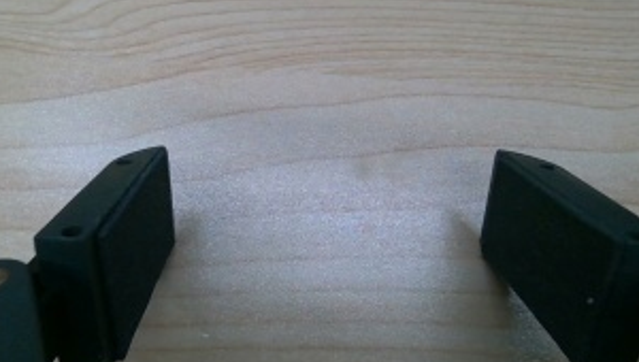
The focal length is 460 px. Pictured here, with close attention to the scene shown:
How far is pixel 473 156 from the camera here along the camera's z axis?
119mm

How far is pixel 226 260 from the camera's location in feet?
0.337

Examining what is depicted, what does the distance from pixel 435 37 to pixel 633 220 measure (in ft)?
0.270

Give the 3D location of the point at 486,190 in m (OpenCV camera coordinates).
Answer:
(0.040, 0.002, 0.115)

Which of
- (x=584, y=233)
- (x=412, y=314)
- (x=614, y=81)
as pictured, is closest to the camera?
(x=584, y=233)

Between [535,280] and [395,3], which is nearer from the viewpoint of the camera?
[535,280]

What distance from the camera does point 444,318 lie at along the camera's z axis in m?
0.101

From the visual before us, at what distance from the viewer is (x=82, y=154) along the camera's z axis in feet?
0.364

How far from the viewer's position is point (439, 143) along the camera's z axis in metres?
0.120

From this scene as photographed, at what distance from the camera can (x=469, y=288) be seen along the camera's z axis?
4.11 inches

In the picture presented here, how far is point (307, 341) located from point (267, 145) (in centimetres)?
4.7

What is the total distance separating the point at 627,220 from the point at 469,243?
0.043 metres

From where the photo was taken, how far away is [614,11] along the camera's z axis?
144mm

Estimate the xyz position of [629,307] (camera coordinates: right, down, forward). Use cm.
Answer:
(4.2, 1.7, 6.6)

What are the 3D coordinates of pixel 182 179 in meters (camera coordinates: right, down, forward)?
(-0.033, 0.000, 0.110)

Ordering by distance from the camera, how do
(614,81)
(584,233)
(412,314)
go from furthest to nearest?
(614,81), (412,314), (584,233)

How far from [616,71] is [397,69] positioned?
62 millimetres

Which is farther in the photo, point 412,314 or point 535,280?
point 412,314

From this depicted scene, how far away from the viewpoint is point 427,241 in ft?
0.355

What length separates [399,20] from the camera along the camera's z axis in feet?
0.447

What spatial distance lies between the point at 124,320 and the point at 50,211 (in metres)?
0.049

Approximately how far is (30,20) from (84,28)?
0.017 meters
